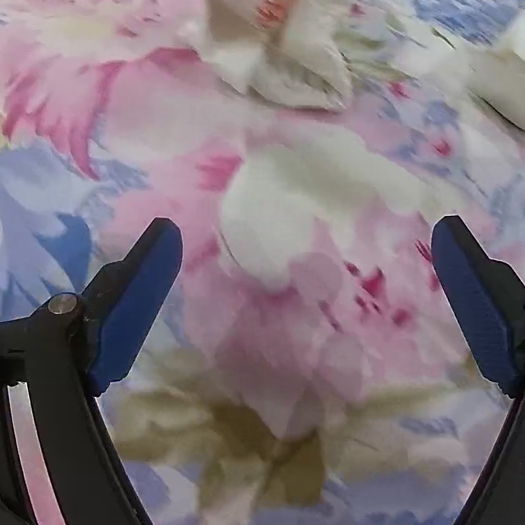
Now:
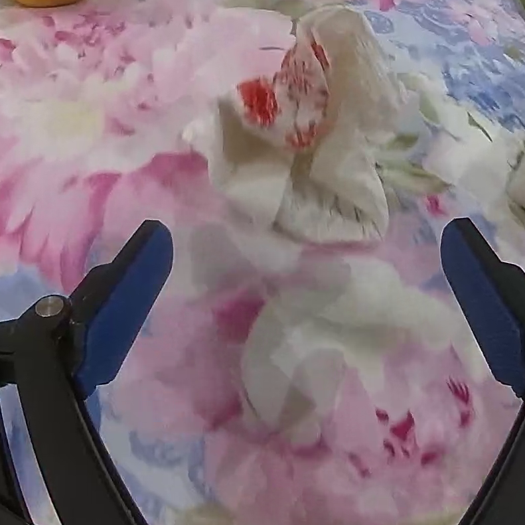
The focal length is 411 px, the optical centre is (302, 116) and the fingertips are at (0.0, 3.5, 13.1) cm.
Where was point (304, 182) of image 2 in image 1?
[277, 59]
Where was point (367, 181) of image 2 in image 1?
[327, 46]
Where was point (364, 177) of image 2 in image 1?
[323, 42]
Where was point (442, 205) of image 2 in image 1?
[405, 90]
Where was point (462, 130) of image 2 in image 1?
[427, 39]
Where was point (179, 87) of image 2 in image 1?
[178, 6]
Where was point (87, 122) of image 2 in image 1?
[99, 29]
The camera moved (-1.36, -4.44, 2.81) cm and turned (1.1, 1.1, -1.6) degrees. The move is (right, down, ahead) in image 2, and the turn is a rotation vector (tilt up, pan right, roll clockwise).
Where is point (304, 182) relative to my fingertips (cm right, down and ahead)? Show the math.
Match in image 1: (277, 59)
Lens distortion: small
Corrected for the turn = (277, 59) rotated by (-1.1, -1.1, 1.6) degrees = (271, 66)
Shift in y = 66 - 182 = -116 px
Pixels from centre = 66 - 116 = -50 px
Depth = (focal length · move down - pixels from centre · move ahead) / shift = (411 · (-4.44) - (-50) · 2.81) / (-116) = (-1824.84 - (-140.5)) / (-116) = -1684.34 / (-116) = 14.5 cm
Right of the camera = (x - centre x) · depth / focal length = (304 - 302) · 14.5 / 411 = 0.1 cm
Down from the camera = (y - centre y) · depth / focal length = (182 - 116) · 14.5 / 411 = 2.3 cm
From the fingertips = (right, down, depth) - fingertips = (0.1, 2.3, 14.5) - (0.0, 3.5, 13.1) = (0.1, -1.2, 1.4) cm
If I closed now, would that point be between the fingertips? no
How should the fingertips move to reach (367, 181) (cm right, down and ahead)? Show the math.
Match in image 1: (327, 46)
Lens distortion: small
Corrected for the turn = (327, 46) rotated by (-1.1, -1.1, 1.6) degrees = (321, 55)
Shift in y = 55 - 181 = -126 px
Pixels from centre = 55 - 116 = -61 px
Depth = (focal length · move down - pixels from centre · move ahead) / shift = (411 · (-4.44) - (-61) · 2.81) / (-126) = (-1824.84 - (-171.41)) / (-126) = -1653.43 / (-126) = 13.1 cm
Right of the camera = (x - centre x) · depth / focal length = (367 - 302) · 13.1 / 411 = 2.1 cm
Down from the camera = (y - centre y) · depth / focal length = (181 - 116) · 13.1 / 411 = 2.1 cm
From the fingertips = (right, down, depth) - fingertips = (2.1, 2.1, 13.1) - (0.0, 3.5, 13.1) = (2.1, -1.4, 0.0) cm
If I closed now, would that point be between the fingertips? maybe
